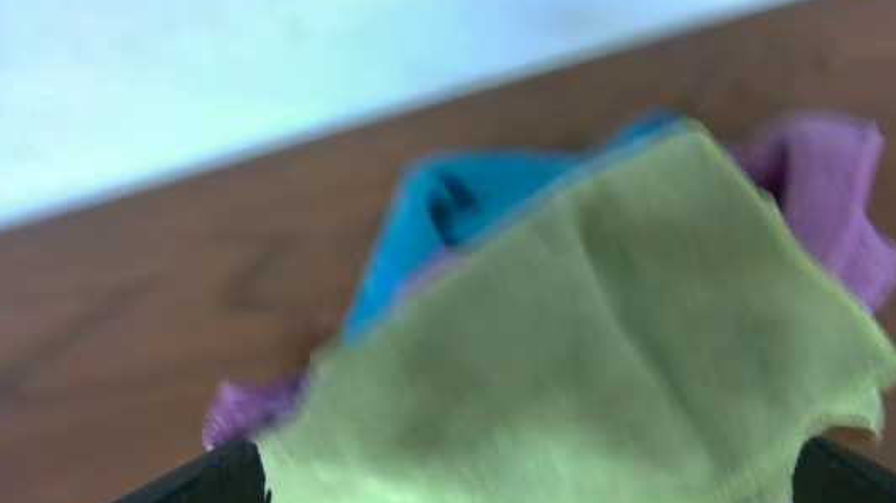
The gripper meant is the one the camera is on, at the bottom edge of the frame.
Project the fingertip-to-cloth at pixel (543, 439) vector onto the approach axis: how long is it (cm)? Tell me briefly. 6.3cm ahead.
What's the lateral misalignment of the cloth at pixel (543, 439) relative to the jaws (cm)? Tell me briefly. 0.7cm right, more or less.
